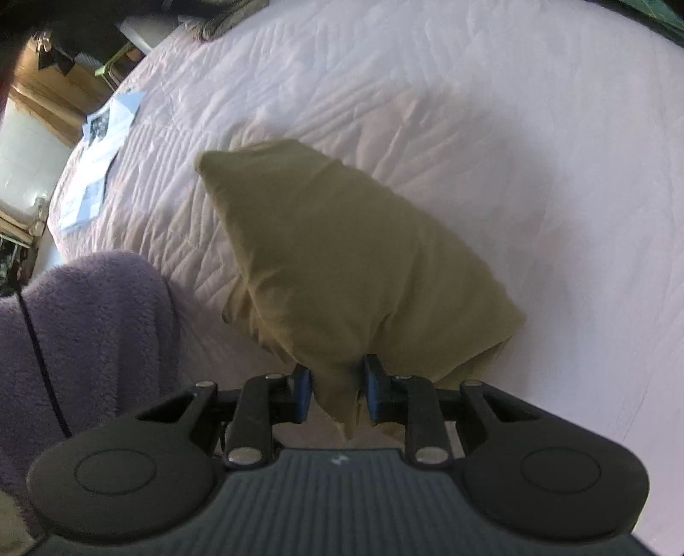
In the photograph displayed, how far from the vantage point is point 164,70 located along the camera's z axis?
0.496 meters

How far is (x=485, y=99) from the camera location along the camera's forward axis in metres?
0.253

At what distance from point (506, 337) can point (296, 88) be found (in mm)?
358

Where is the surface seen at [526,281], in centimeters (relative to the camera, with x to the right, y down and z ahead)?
(13.1, -0.7, 20.6)

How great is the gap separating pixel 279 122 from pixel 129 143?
0.344 metres

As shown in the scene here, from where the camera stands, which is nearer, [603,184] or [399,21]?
[603,184]

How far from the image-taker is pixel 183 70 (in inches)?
18.07

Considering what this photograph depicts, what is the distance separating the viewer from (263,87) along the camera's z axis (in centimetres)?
35.3

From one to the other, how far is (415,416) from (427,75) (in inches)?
13.61

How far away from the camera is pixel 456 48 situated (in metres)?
0.282

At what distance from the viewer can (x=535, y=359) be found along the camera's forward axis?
19.0cm

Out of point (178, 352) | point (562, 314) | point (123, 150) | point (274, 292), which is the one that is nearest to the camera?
point (274, 292)

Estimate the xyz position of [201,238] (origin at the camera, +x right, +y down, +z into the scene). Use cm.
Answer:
(-15.2, -5.5, 30.5)

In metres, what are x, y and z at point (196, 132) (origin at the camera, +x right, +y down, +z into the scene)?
(-0.209, -0.220, 0.366)

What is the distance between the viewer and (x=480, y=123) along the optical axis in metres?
0.248

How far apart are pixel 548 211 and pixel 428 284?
0.142m

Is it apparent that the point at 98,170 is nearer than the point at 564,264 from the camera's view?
No

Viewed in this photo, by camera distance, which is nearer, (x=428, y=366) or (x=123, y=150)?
(x=428, y=366)

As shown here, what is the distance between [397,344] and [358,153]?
7.71 inches

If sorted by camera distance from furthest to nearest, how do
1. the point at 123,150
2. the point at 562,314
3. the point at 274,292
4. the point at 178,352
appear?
1. the point at 123,150
2. the point at 178,352
3. the point at 562,314
4. the point at 274,292

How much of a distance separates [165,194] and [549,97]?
0.462m

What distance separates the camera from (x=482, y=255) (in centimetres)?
22.0

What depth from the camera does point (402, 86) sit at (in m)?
0.285
